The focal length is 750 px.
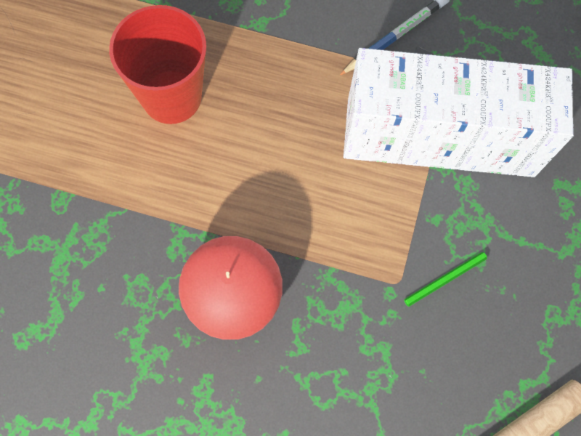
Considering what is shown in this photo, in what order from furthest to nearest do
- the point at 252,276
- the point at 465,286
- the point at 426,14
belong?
1. the point at 426,14
2. the point at 465,286
3. the point at 252,276

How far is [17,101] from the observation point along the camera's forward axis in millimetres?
693

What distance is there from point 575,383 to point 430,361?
0.383ft

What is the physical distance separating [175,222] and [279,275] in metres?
0.121

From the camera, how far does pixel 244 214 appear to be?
2.182 feet

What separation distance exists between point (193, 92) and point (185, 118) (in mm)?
50

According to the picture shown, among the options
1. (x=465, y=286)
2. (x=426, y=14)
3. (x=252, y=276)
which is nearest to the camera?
(x=252, y=276)

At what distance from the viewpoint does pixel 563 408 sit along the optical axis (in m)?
0.596

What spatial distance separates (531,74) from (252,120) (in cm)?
24.8

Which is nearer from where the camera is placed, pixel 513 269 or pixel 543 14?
pixel 513 269

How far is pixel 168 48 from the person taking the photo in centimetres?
67.1

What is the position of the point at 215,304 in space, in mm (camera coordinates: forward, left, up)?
(568, 57, -66)

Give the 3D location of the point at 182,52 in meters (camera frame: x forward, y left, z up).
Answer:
(0.672, 0.097, 0.149)

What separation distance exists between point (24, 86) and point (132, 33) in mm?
134

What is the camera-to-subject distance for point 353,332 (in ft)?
2.087

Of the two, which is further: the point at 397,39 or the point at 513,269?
the point at 397,39

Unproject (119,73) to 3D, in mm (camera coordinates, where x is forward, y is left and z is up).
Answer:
(604, 138, 117)

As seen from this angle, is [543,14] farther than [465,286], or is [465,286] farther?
[543,14]

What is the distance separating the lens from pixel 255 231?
66.0 cm

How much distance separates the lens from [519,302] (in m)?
0.647

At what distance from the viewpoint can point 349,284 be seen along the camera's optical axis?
0.649 meters

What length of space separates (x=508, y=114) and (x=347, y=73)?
17.3 cm

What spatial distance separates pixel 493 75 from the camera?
60.7 centimetres
